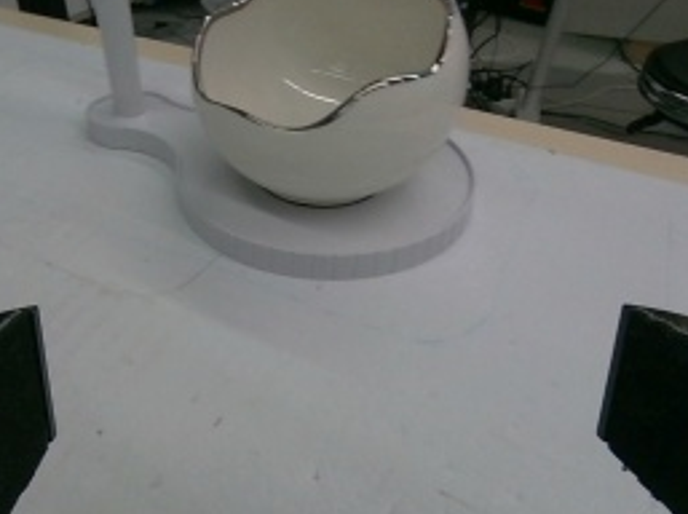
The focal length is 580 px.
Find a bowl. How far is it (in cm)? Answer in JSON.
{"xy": [330, 62], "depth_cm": 33.1}
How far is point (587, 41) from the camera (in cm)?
180.4
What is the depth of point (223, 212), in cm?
30.3
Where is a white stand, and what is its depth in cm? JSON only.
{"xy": [368, 239], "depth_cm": 28.5}
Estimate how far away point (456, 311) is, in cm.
26.8
